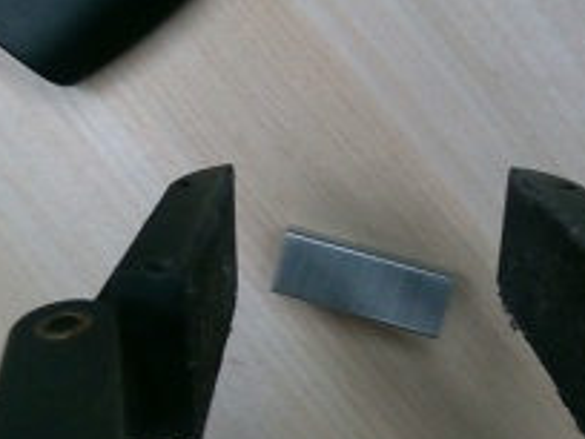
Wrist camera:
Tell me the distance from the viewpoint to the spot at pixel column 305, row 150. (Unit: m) approximately 0.132 meters
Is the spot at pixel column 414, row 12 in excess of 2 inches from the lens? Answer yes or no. yes
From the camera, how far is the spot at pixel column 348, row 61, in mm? approximately 130 millimeters
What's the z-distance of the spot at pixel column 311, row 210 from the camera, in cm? approximately 13.2 centimeters
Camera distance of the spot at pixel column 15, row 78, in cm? approximately 13.7 centimeters
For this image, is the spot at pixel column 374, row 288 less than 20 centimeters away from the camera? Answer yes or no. yes
